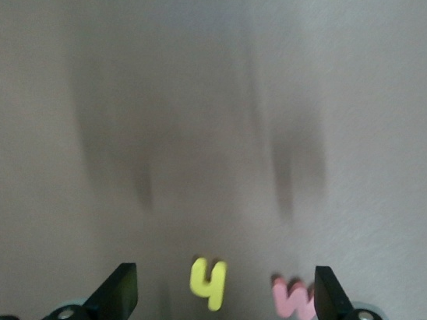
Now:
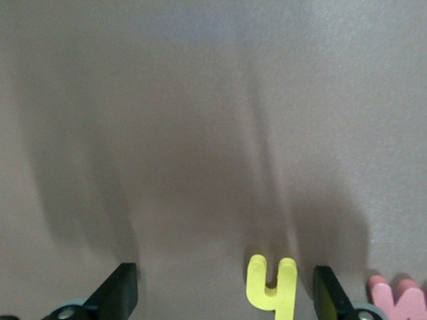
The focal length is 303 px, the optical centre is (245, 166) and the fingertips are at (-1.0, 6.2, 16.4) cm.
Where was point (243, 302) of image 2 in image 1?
[186, 290]
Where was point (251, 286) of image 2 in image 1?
[193, 280]
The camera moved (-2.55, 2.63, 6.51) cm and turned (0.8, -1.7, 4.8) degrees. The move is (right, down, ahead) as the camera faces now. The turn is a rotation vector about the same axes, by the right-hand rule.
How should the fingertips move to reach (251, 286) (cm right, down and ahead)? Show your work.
Same point in image 1: (193, 280)
Lens distortion: small
Corrected for the turn = (193, 280) rotated by (-0.8, 1.7, -4.8) degrees = (212, 288)
Parallax in x = 212 - 251 = -39 px
Pixels from centre = 212 - 245 = -33 px
Depth = (focal length * move right - pixels from centre * move ahead) / parallax = (303 * (-2.55) - (-33) * 6.51) / (-39) = (-772.65 - (-214.83)) / (-39) = -557.82 / (-39) = 14.3 cm
Right of the camera = (x - centre x) * depth / focal length = (251 - 245) * 14.3 / 303 = 0.3 cm
Down from the camera = (y - centre y) * depth / focal length = (286 - 166) * 14.3 / 303 = 5.7 cm
Offset = (right, down, depth) - fingertips = (0.3, 5.7, 14.3) - (-1.0, 6.2, 16.4) = (1.3, -0.5, -2.1) cm
Between the fingers? yes
